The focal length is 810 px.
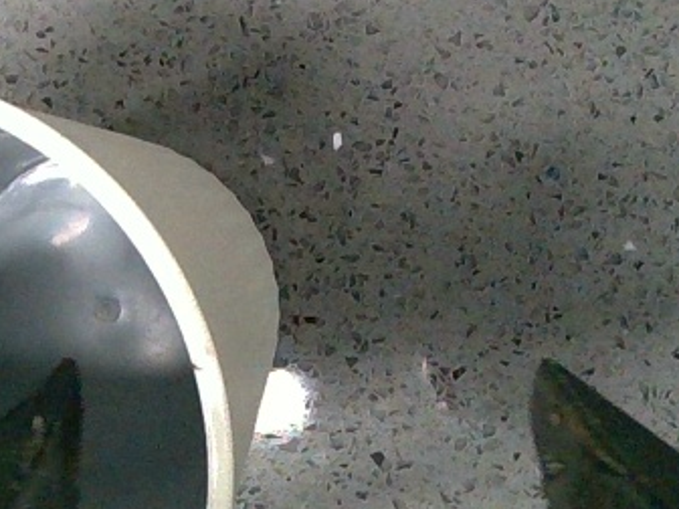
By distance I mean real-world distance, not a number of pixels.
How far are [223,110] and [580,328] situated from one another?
0.09 metres

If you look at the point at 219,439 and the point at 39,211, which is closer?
the point at 219,439

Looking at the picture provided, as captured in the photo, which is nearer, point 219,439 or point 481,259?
point 219,439

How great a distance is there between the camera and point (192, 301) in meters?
0.08

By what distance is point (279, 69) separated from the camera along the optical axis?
0.17m

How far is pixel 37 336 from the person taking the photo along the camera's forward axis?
17.6 centimetres

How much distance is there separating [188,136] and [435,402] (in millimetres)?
78

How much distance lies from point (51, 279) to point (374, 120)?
0.261ft

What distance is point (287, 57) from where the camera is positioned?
171 mm

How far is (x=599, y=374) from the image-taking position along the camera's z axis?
0.18 metres

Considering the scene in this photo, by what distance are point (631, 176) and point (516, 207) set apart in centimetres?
2.4

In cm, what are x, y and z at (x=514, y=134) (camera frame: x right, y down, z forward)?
(3.6, -2.5, 17.3)

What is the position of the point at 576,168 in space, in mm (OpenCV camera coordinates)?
(48, -18, 174)

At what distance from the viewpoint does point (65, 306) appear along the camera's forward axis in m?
0.17

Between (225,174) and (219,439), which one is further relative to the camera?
(225,174)

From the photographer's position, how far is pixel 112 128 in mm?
172

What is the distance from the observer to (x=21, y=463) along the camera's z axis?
76 mm

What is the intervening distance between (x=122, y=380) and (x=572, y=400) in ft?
0.36

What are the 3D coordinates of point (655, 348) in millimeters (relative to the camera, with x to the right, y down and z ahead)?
(64, 19, 177)

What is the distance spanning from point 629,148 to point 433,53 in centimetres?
4.4

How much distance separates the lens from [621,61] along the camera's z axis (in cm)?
17.2
